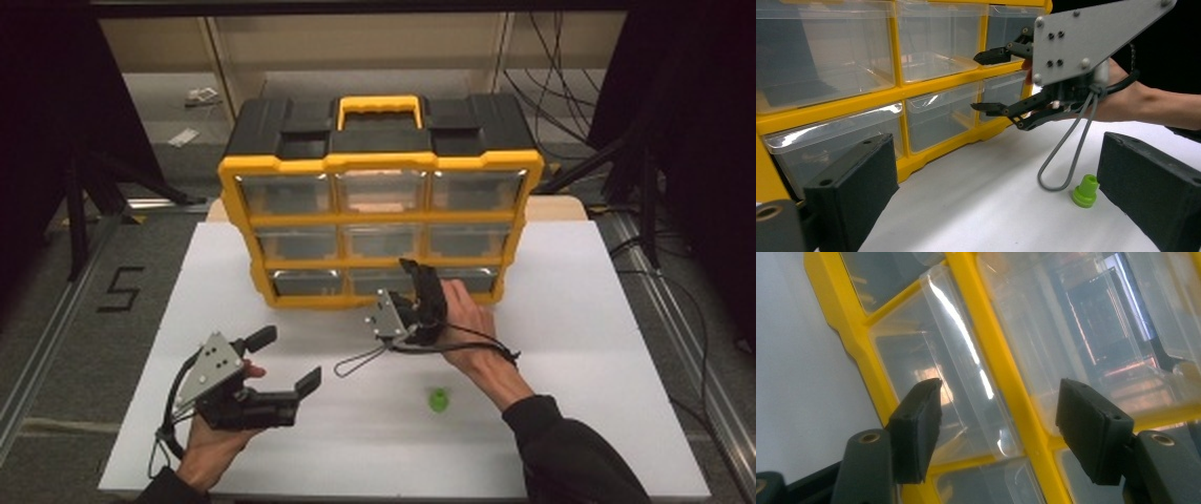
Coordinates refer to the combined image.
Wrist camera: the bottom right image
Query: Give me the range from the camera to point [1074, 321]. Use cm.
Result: 11.7 cm
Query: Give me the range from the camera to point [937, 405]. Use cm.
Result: 9.4 cm
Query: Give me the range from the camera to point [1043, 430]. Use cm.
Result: 13.0 cm
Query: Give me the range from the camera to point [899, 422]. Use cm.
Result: 6.9 cm
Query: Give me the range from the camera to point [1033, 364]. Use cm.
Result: 12.9 cm
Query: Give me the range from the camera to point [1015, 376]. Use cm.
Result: 12.9 cm
